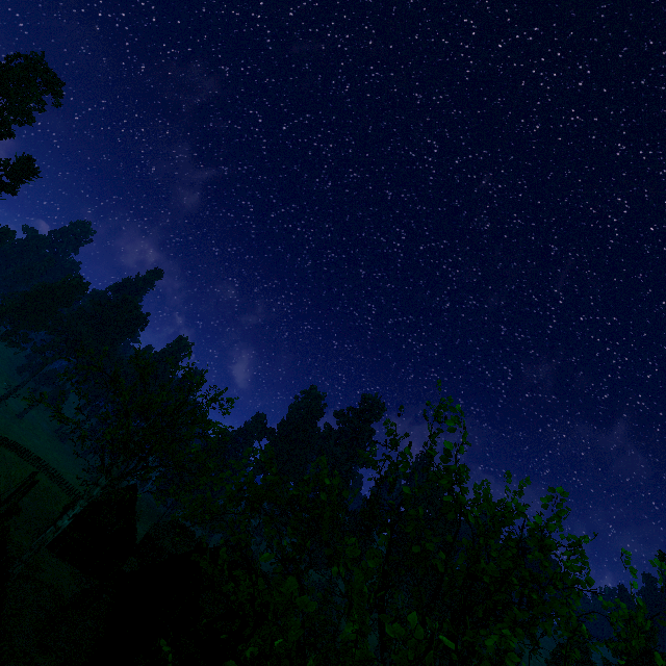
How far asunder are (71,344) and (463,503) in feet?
315

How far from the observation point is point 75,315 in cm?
7838

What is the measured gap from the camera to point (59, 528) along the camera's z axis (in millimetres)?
20672

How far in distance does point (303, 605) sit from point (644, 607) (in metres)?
5.26

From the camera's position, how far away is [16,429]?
221 feet

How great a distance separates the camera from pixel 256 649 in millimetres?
2764

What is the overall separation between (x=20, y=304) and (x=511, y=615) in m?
95.3

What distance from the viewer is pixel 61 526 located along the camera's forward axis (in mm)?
20734

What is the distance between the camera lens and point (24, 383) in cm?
7212

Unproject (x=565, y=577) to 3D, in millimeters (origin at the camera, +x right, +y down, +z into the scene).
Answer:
(3833, 4022, 5488)

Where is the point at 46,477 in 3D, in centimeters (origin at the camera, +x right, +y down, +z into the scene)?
(-4259, 2141, 4947)

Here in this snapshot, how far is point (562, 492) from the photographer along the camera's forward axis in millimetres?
6746

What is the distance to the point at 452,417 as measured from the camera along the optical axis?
226 inches

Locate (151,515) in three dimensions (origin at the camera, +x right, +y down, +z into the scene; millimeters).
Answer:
(-41989, 42230, 77000)

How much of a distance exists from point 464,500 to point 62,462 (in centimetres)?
9164

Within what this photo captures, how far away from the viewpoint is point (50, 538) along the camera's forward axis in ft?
66.8

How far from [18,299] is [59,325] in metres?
13.5
